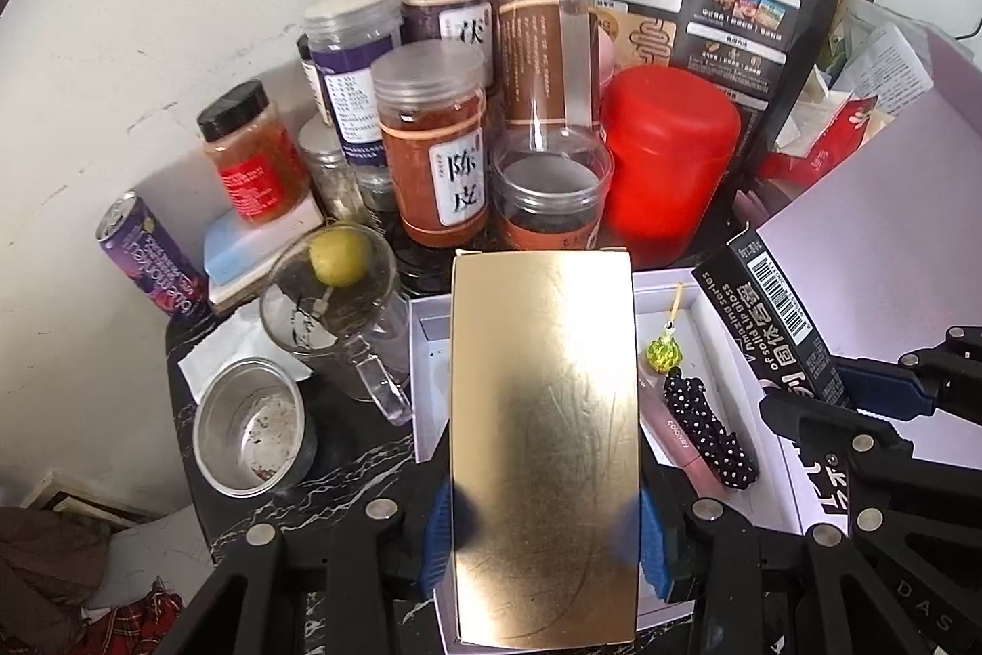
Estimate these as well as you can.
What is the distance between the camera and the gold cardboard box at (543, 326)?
95 millimetres

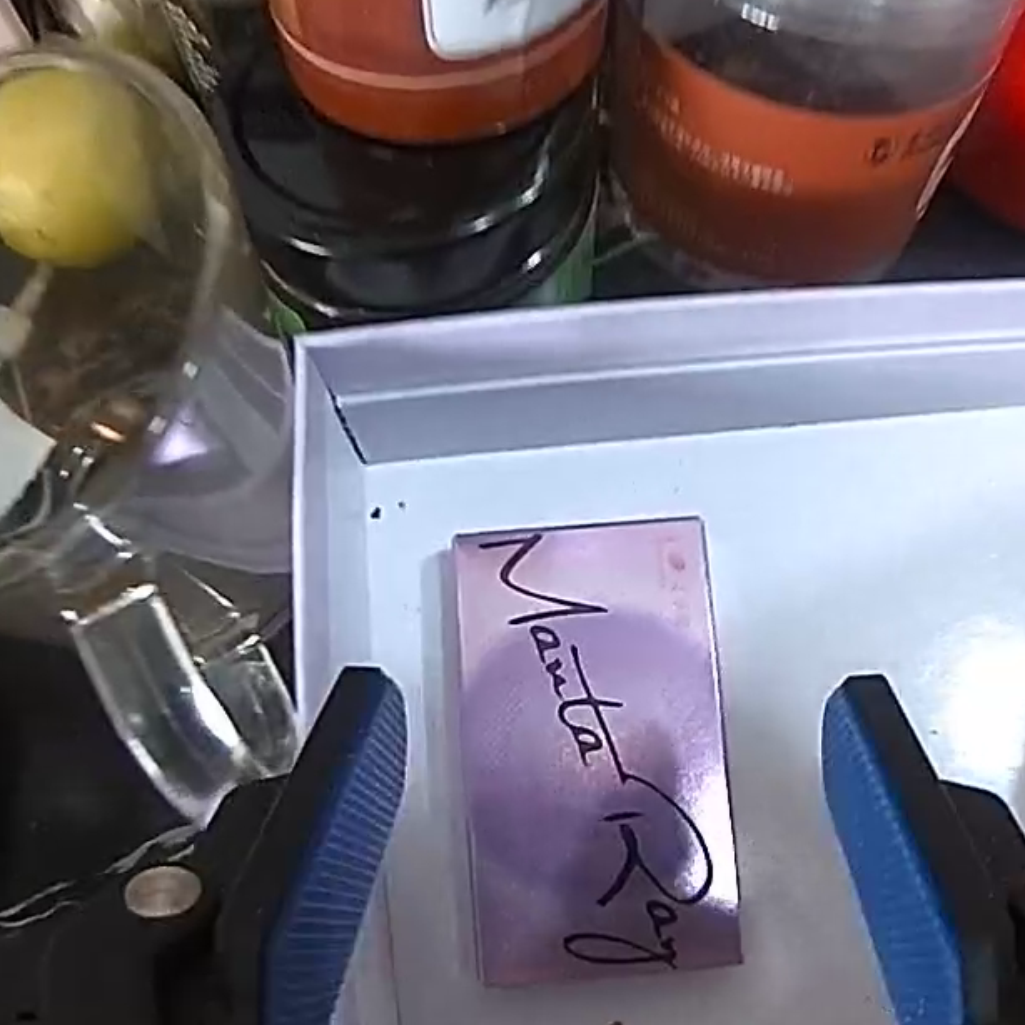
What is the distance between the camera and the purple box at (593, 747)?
184 millimetres

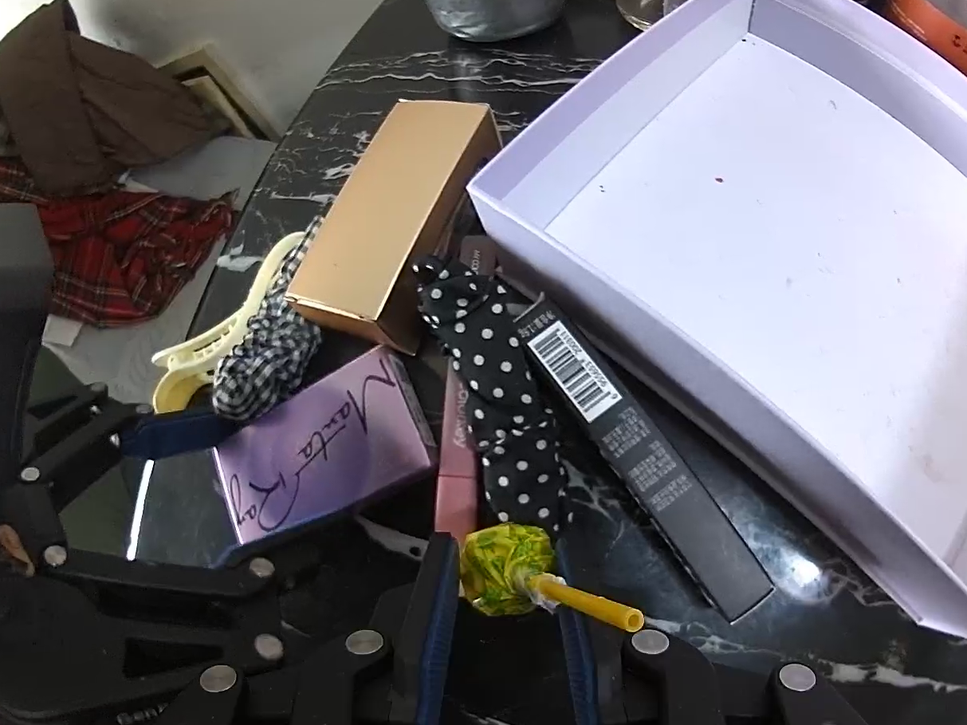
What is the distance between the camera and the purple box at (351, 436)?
168 millimetres

